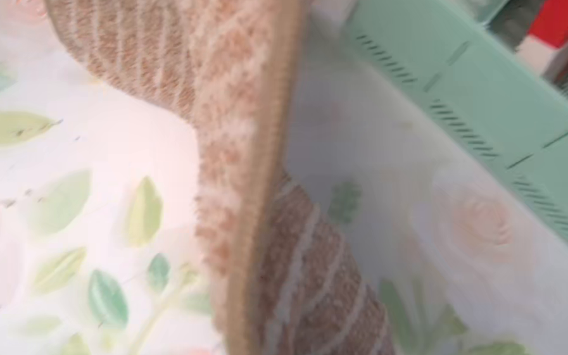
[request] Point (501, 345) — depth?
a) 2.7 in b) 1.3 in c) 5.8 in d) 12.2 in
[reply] d
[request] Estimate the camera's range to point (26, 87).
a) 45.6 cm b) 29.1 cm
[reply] b
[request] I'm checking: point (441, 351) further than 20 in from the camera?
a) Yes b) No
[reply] b
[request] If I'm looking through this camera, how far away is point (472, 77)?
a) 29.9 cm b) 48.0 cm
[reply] a
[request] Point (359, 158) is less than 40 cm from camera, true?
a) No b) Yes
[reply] b
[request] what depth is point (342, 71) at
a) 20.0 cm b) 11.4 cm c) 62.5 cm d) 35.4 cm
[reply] d
